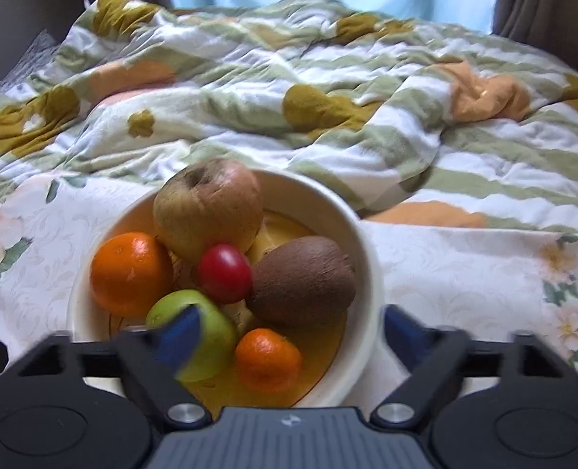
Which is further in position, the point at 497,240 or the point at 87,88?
the point at 87,88

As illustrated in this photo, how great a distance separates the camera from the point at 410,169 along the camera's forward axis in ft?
1.638

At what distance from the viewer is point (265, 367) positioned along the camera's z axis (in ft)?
0.552

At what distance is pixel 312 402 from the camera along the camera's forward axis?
16.4 cm

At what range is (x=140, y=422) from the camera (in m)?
0.052

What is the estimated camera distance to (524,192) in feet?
1.498

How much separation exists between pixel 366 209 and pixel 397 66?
44.9 cm

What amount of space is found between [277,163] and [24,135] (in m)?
0.734

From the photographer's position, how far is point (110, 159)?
640 millimetres

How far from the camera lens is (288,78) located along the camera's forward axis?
0.643 m

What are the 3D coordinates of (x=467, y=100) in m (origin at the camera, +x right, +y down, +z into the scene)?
(0.347, -0.259, 0.596)

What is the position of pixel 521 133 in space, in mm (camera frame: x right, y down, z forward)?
(457, -196, 571)

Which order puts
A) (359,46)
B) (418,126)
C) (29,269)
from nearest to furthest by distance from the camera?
(29,269) → (418,126) → (359,46)

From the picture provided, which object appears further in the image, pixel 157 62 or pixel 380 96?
pixel 157 62

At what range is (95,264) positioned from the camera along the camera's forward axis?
20.4 centimetres

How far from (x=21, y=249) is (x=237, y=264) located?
0.860 ft

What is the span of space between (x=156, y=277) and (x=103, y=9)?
1.079 m

